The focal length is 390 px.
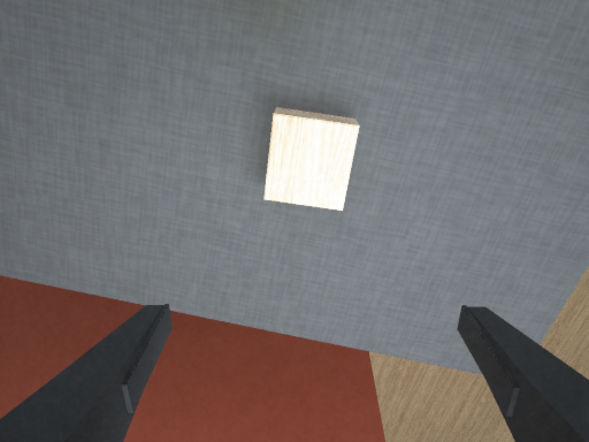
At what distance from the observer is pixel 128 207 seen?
12.56 inches

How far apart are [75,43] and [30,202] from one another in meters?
0.135

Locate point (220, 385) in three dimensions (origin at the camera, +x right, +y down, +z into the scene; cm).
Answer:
(-13.4, 29.7, 71.3)

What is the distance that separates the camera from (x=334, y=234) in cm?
32.1

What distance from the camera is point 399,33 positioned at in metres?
0.260

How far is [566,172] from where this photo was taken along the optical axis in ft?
0.959

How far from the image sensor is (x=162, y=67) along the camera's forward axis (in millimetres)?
274

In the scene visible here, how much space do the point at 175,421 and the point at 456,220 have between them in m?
0.553

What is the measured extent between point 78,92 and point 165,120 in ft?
0.208

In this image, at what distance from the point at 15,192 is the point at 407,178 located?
1.025ft

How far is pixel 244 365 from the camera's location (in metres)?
0.767

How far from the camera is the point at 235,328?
855 millimetres

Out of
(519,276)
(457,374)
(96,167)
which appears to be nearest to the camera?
(96,167)

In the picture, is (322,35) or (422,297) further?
(422,297)

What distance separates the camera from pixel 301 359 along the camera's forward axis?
815 millimetres

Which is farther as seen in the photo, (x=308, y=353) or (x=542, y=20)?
(x=308, y=353)

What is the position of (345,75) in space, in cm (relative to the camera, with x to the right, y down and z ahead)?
(3.5, -10.0, 27.1)
